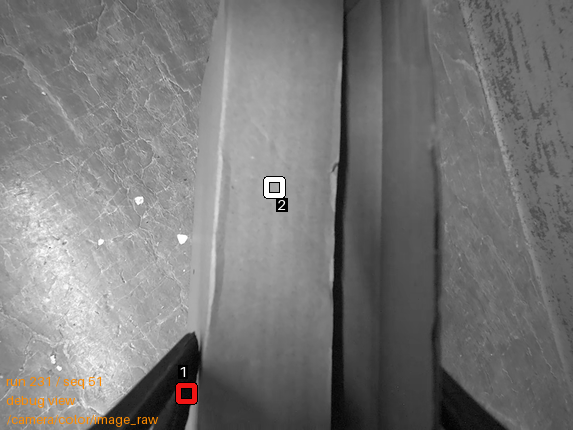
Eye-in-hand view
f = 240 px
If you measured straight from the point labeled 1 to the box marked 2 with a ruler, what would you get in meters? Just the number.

0.075

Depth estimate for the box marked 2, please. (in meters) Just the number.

0.084

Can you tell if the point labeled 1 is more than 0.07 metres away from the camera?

yes

